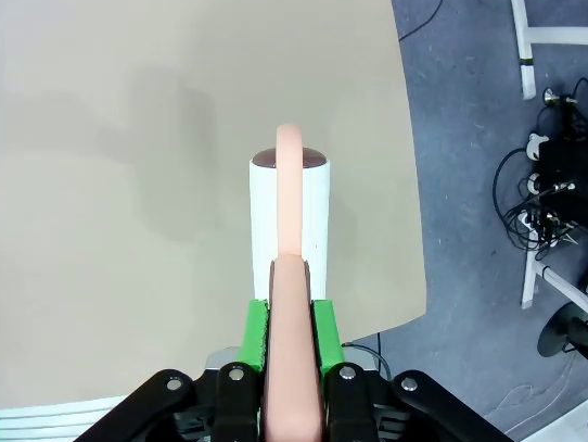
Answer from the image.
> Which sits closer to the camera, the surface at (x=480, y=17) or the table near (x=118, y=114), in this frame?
table near (x=118, y=114)
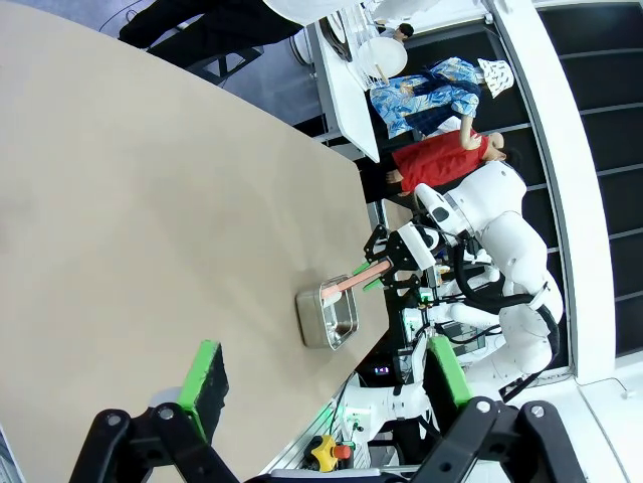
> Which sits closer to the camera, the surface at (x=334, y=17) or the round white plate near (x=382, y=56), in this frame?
surface at (x=334, y=17)
